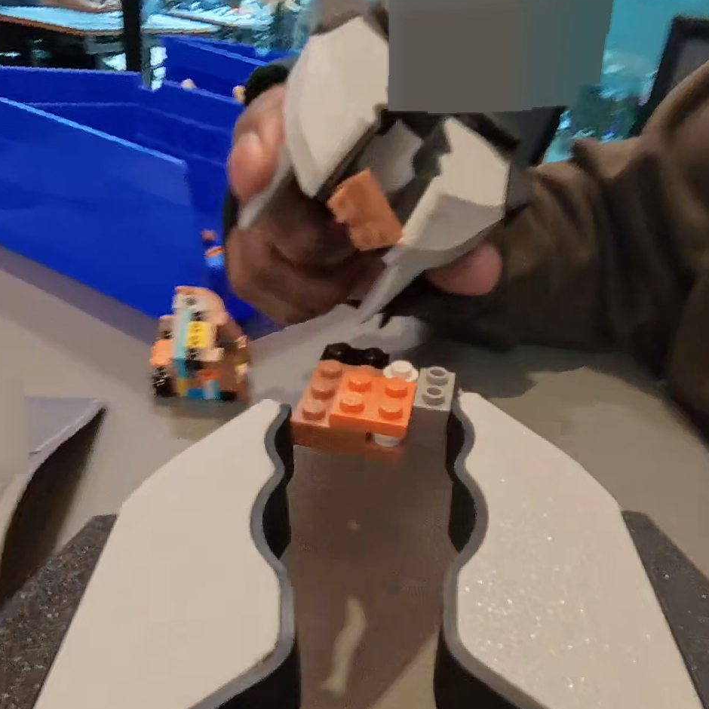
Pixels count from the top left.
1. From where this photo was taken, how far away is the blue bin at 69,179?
Estimated at 0.40 m.
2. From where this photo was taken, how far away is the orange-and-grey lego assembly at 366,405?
Estimated at 0.13 m.
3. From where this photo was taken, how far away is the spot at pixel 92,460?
Estimated at 0.27 m.
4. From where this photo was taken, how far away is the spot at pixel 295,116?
Estimated at 0.16 m.
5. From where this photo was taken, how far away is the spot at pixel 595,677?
Estimated at 0.06 m.
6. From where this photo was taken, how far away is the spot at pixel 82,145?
Estimated at 0.37 m.
